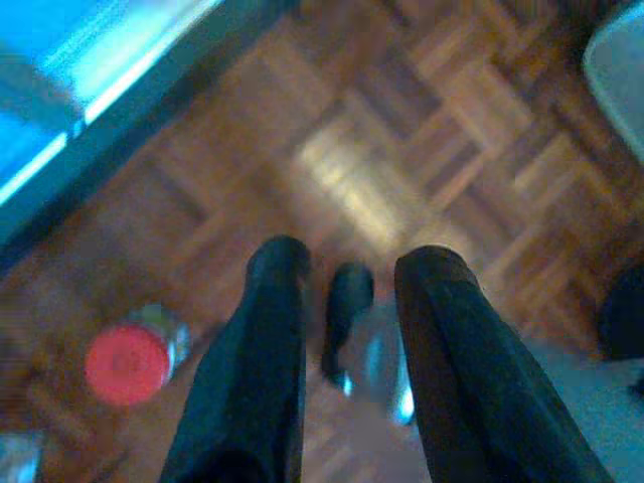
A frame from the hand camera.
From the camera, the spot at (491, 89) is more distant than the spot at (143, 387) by 6.0 inches.
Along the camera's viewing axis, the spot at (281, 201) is 24.7 inches out.
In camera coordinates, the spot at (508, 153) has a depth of 26.4 inches.
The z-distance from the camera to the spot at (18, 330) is 23.3 inches.
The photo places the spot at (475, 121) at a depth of 26.0 inches.
